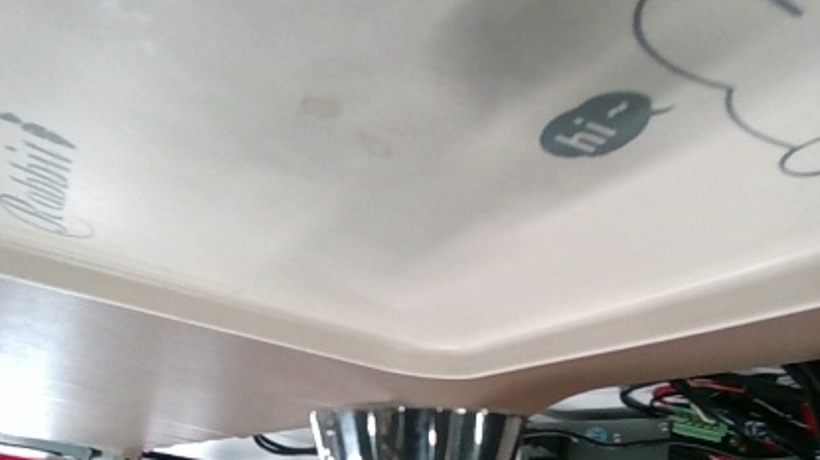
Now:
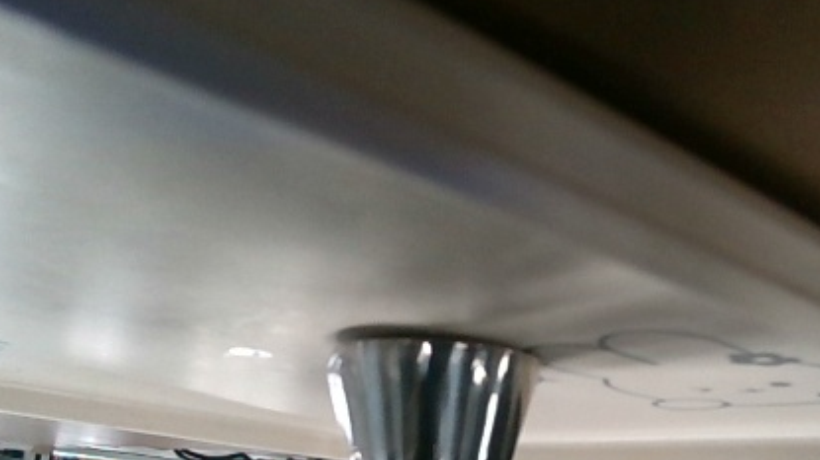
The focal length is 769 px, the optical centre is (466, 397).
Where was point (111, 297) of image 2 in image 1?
out of view
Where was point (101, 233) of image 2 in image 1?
out of view
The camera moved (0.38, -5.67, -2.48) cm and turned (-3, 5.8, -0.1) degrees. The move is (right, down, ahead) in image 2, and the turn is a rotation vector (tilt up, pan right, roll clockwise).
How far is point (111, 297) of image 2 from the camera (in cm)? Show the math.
In image 1: out of view, so can't triangulate
Depth by eye ≈ 13.0 cm
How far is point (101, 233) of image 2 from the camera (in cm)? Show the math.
In image 1: out of view, so can't triangulate
Depth by eye ≈ 9.5 cm
